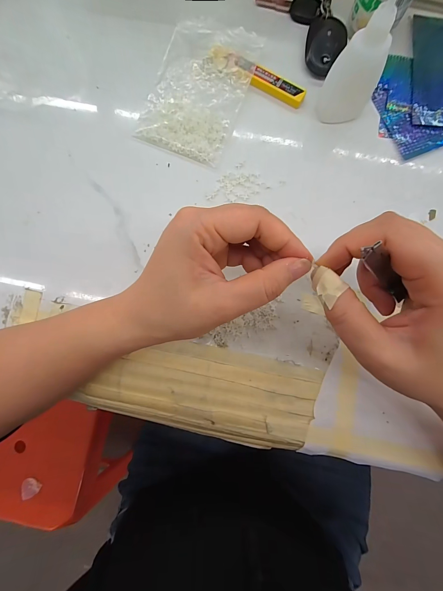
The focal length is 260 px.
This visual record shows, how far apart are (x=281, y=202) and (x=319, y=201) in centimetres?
3.6

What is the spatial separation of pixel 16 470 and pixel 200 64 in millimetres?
707

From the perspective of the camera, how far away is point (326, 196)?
245 millimetres

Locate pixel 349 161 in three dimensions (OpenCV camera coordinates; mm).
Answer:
(123, -128, 249)

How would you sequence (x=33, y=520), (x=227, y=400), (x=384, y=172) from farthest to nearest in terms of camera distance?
(x=33, y=520) → (x=384, y=172) → (x=227, y=400)

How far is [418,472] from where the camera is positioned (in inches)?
8.49

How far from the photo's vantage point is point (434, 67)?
0.255 m

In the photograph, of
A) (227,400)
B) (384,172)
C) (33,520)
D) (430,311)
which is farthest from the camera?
(33,520)

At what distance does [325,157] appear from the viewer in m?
0.250

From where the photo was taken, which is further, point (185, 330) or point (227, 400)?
point (227, 400)

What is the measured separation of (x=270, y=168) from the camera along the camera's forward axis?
25.0 centimetres

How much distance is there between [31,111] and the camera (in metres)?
0.417

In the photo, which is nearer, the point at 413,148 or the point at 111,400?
the point at 111,400

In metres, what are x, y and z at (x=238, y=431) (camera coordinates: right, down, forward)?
(0.014, 0.113, 0.217)

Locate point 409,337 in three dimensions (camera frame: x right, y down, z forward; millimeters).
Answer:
(98, 22, 136)

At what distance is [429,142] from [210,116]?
8.24 inches

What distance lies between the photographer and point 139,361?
223mm

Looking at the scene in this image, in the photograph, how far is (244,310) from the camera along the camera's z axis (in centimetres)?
14.8

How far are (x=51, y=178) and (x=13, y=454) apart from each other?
1.734 ft

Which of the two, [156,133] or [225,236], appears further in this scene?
[156,133]

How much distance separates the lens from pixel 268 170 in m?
0.249

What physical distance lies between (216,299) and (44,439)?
0.598 metres

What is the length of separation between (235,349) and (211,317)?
0.091m
